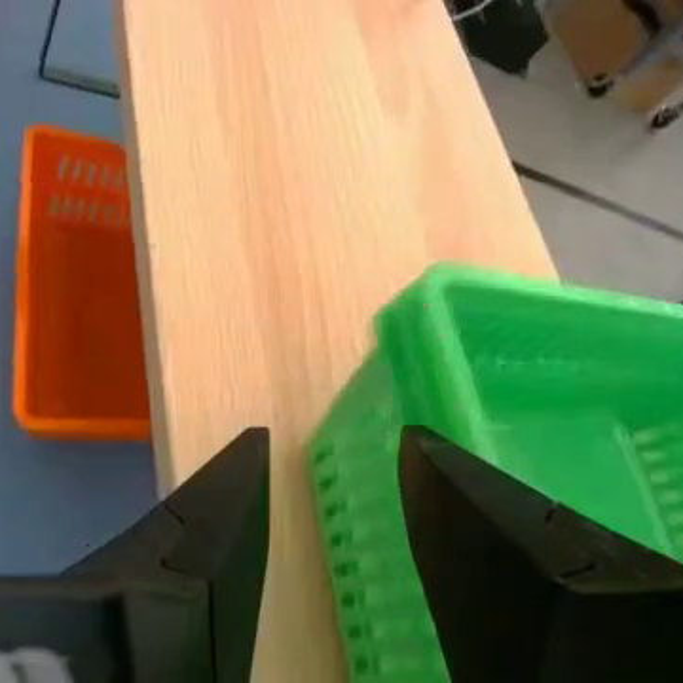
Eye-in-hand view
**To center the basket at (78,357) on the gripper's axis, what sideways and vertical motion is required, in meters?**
Move 0.111 meters left and 0.060 meters down.

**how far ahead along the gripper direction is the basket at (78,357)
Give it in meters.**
0.196 meters along the approach axis.

